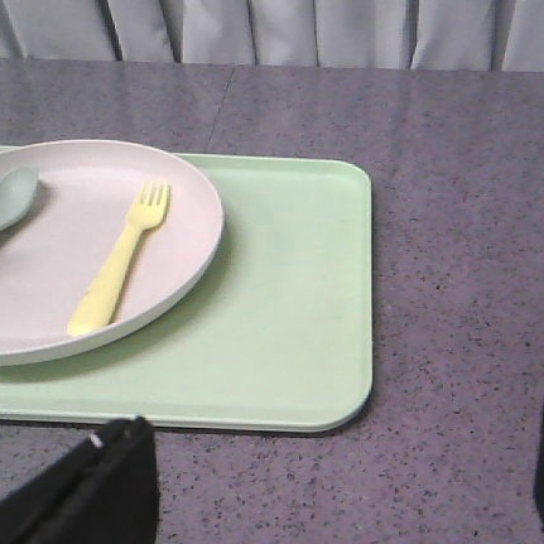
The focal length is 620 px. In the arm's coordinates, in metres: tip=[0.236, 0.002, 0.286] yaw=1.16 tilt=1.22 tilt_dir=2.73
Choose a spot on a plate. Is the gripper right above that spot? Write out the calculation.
Plate: at (27, 283)
Going straight down, the gripper lands: below the picture
Offset right in the picture ≈ -0.204 m
Offset up in the picture ≈ 0.246 m
Picture right, in the arm's axes = (cos(yaw), sin(yaw)) = (cos(1.16), sin(1.16)) = (0.399, 0.917)
Picture up, in the arm's axes = (-sin(yaw), cos(yaw)) = (-0.917, 0.399)
Move = offset right × picture right + offset up × picture up = -0.204 × (0.399, 0.917) + 0.246 × (-0.917, 0.399) = (-0.307, -0.089) m
Target = tip + move = (0.236, 0.002) + (-0.307, -0.089) = (-0.071, -0.087) m
Distance to move = √((-0.307)² + (-0.089)²) = 0.320 m
Lined up (within 0.02 m)? 0.320 ≥ 0.02, so no
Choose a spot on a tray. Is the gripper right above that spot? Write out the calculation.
Tray: at (263, 350)
Going straight down, the gripper lands: below the picture
Offset right in the picture ≈ -0.047 m
Offset up in the picture ≈ 0.188 m
Picture right, in the arm's axes = (cos(yaw), sin(yaw)) = (cos(1.16), sin(1.16)) = (0.399, 0.917)
Picture up, in the arm's axes = (-sin(yaw), cos(yaw)) = (-0.917, 0.399)
Move = offset right × picture right + offset up × picture up = -0.047 × (0.399, 0.917) + 0.188 × (-0.917, 0.399) = (-0.191, 0.032) m
Target = tip + move = (0.236, 0.002) + (-0.191, 0.032) = (0.045, 0.034) m
Distance to move = √((-0.191)² + 0.032²) = 0.194 m
Lined up (within 0.02 m)? 0.194 ≥ 0.02, so no
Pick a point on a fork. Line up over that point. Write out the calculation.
Fork: at (95, 312)
Going straight down, the gripper lands: below the picture
Offset right in the picture ≈ -0.153 m
Offset up in the picture ≈ 0.219 m
Picture right, in the arm's axes = (cos(yaw), sin(yaw)) = (cos(1.16), sin(1.16)) = (0.399, 0.917)
Picture up, in the arm's axes = (-sin(yaw), cos(yaw)) = (-0.917, 0.399)
Move = offset right × picture right + offset up × picture up = -0.153 × (0.399, 0.917) + 0.219 × (-0.917, 0.399) = (-0.262, -0.053) m
Target = tip + move = (0.236, 0.002) + (-0.262, -0.053) = (-0.026, -0.051) m
Distance to move = √((-0.262)² + (-0.053)²) = 0.267 m
Lined up before the move (within 0.02 m)? 0.267 ≥ 0.02, so no
